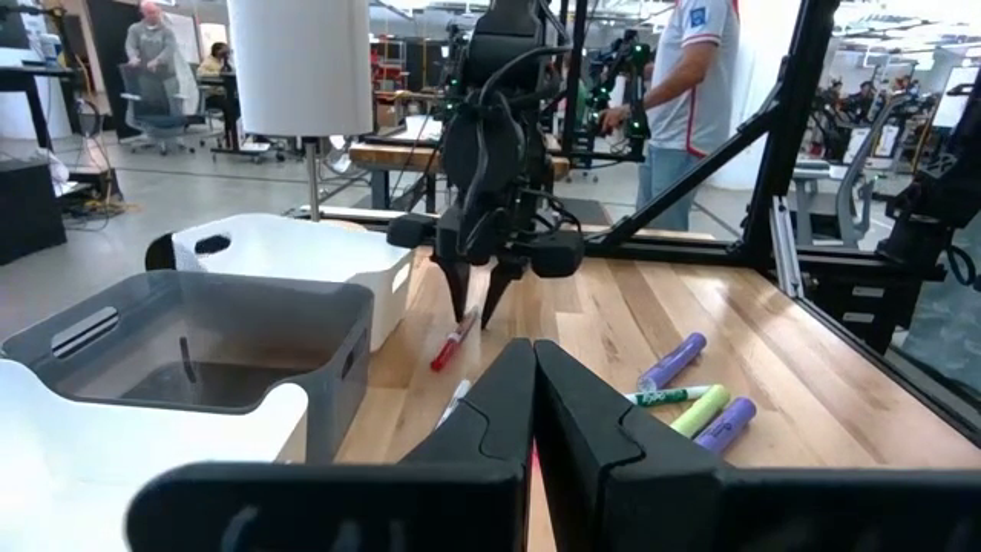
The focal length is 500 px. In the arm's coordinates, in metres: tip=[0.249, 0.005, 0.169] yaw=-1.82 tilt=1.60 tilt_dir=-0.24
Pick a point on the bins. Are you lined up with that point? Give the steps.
Bins: pixel (200, 331)
Where the gripper would land if it went straight down: below the image
Offset right in the image ≈ -0.261 m
Offset up in the image ≈ 0.292 m
Image right, in the arm's axes = (cos(yaw), sin(yaw)) = (cos(-1.82), sin(-1.82)) = (-0.247, -0.969)
Image up, in the arm's axes = (-sin(yaw), cos(yaw)) = (0.969, -0.247)
Move = offset right × image right + offset up × image up = -0.261 × (-0.247, -0.969) + 0.292 × (0.969, -0.247) = (0.347, 0.181) m
Goal = tip + move = (0.249, 0.005) + (0.347, 0.181) = (0.596, 0.186) m
Length of the move = √(0.347² + 0.181²) = 0.391 m
Lined up (within 0.02 m)? 0.391 ≥ 0.02, so no
